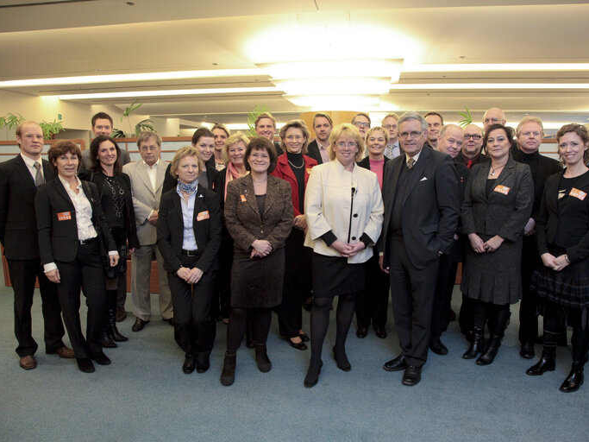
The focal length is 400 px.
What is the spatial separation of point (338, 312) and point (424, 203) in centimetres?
92

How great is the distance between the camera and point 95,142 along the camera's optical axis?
3080 millimetres

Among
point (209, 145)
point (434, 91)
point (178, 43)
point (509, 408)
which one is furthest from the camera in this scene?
point (434, 91)

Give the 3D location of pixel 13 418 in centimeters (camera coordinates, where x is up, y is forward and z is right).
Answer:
(-111, 232, -158)

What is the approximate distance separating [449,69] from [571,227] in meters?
7.52

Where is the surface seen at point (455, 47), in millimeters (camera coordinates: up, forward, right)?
(3197, 7257, 2969)

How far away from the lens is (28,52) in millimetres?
7957

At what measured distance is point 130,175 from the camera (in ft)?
11.0

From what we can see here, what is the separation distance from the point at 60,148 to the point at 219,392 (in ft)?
6.09

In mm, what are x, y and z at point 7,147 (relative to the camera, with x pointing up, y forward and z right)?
(954, 5313, -3710)

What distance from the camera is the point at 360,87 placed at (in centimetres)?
888

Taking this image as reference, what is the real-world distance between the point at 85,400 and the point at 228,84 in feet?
31.8

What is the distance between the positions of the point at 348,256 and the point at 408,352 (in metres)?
0.80

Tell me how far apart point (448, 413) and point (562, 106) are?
14.9 m

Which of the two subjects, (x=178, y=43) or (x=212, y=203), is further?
(x=178, y=43)

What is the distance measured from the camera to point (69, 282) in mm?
2686

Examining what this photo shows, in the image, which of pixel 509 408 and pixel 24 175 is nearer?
pixel 509 408

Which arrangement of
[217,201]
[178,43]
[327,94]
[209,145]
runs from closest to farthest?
[217,201]
[209,145]
[178,43]
[327,94]

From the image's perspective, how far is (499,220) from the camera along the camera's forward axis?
104 inches

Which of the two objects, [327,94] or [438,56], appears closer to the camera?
[438,56]

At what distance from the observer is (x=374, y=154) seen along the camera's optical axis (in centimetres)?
319

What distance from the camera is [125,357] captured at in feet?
9.89

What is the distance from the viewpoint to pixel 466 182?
2917mm
